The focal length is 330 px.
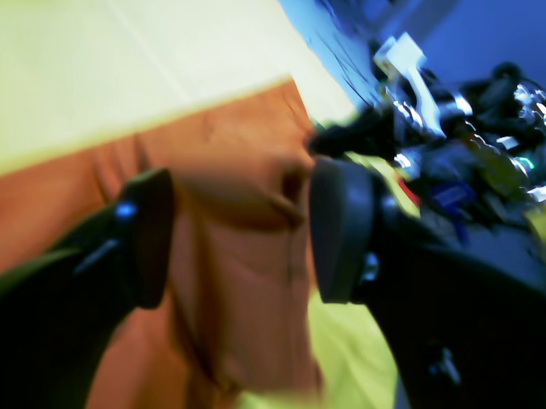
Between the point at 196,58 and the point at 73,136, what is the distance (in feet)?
0.521

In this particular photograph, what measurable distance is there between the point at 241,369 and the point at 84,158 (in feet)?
0.482

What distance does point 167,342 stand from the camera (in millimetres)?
162

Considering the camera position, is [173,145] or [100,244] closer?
[100,244]

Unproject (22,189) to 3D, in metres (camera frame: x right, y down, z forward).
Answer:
(-0.119, -0.007, 0.148)

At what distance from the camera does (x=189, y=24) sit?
0.317m

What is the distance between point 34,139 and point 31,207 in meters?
0.038

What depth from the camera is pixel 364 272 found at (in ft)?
0.290

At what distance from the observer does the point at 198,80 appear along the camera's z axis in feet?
0.937

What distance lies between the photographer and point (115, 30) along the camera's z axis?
0.786 ft

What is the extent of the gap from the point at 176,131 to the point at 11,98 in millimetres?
98

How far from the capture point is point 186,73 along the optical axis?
0.278 meters

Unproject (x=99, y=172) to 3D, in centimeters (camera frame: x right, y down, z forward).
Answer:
(-9.7, -1.8, 17.9)

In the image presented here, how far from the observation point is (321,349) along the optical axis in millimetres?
238

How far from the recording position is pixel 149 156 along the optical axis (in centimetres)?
20.6

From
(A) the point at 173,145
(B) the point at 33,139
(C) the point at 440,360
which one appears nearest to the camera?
(C) the point at 440,360

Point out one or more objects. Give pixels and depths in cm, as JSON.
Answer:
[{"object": "shirt fabric", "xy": [231, 331], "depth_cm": 18.4}]
